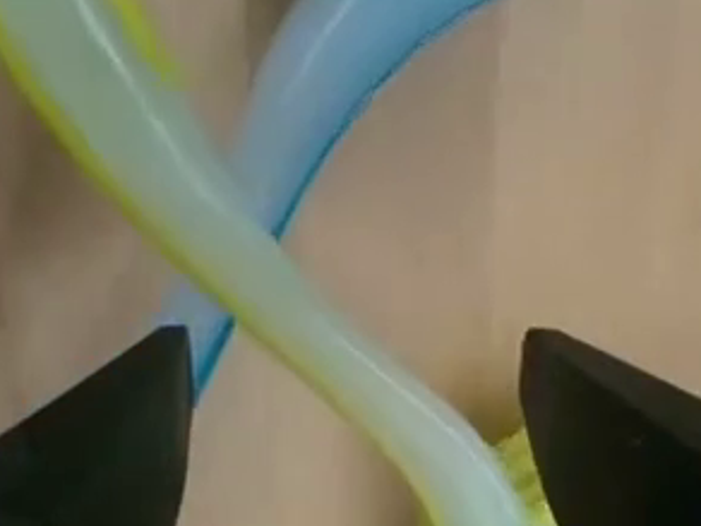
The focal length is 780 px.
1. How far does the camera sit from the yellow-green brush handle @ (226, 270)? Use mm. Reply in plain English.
The camera is separated from the yellow-green brush handle @ (226, 270) by 115 millimetres.
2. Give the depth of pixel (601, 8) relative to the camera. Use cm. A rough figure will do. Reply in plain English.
Pixel (601, 8) lies at roughly 15 centimetres from the camera.
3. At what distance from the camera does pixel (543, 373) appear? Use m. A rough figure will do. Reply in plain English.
From the viewpoint of this photo, pixel (543, 373) is 0.10 metres away.
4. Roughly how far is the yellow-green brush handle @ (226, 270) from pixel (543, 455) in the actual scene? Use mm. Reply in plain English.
The actual distance between the yellow-green brush handle @ (226, 270) and pixel (543, 455) is close to 50 millimetres.
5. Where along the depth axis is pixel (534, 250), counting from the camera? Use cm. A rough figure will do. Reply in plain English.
Pixel (534, 250) sits 17 centimetres from the camera.
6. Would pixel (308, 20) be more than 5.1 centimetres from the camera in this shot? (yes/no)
Yes
